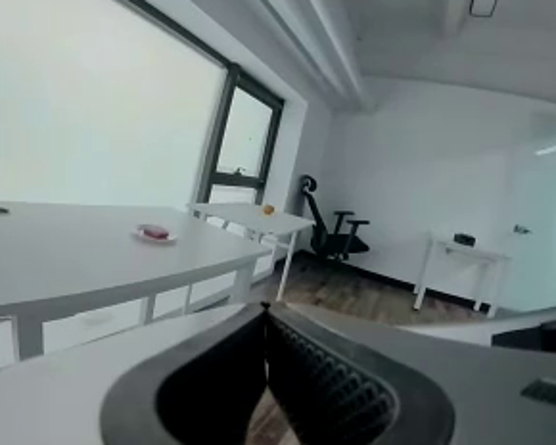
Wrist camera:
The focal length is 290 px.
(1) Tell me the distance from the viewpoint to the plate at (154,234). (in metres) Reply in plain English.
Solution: The plate at (154,234) has a depth from the camera of 0.89 meters.
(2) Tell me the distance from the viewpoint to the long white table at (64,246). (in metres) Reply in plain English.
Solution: The long white table at (64,246) has a depth from the camera of 0.64 meters.
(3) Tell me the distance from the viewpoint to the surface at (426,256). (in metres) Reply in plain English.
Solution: The surface at (426,256) has a depth from the camera of 3.03 meters.
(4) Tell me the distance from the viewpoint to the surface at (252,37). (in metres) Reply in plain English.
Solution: The surface at (252,37) has a depth from the camera of 1.56 meters.
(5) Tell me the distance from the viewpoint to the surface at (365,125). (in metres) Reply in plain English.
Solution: The surface at (365,125) has a depth from the camera of 3.16 meters.
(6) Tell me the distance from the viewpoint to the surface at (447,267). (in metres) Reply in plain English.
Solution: The surface at (447,267) has a depth from the camera of 2.91 meters.
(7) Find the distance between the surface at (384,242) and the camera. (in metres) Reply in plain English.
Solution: The surface at (384,242) lies at roughly 3.23 meters from the camera.
